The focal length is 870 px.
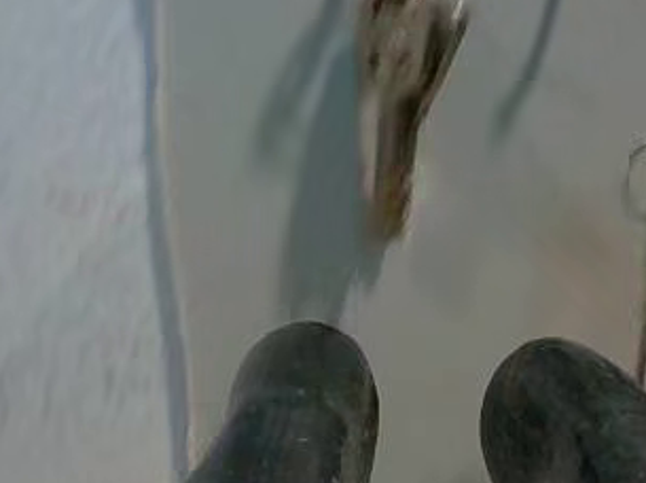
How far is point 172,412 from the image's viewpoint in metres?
0.182

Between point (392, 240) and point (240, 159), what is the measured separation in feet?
0.134

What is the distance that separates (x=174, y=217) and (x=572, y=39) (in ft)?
0.355

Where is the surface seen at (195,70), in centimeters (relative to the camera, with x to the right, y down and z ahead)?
(-2.4, -3.3, 17.2)

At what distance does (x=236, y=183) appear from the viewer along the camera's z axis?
7.07 inches

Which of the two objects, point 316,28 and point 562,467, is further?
point 316,28

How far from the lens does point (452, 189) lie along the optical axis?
203mm

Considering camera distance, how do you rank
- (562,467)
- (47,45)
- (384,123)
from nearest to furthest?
(562,467), (47,45), (384,123)

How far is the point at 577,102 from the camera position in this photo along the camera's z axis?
0.216m

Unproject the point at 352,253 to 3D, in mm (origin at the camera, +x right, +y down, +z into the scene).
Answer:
(7, 3, 193)

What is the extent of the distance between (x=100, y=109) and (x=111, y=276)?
3.2cm

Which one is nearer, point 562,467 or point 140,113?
point 562,467

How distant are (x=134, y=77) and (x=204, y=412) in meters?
0.070

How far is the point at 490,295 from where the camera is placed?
213 millimetres

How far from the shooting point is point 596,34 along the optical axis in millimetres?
216

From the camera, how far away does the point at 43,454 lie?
17.1cm

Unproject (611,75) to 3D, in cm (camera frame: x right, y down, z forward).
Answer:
(7.4, -4.2, 22.0)

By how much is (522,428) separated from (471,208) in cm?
12.0

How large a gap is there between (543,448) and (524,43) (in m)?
0.142

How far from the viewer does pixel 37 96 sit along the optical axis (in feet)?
0.529

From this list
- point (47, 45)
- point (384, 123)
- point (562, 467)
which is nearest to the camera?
point (562, 467)

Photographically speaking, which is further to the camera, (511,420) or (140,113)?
(140,113)

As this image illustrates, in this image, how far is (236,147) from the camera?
17.8 centimetres
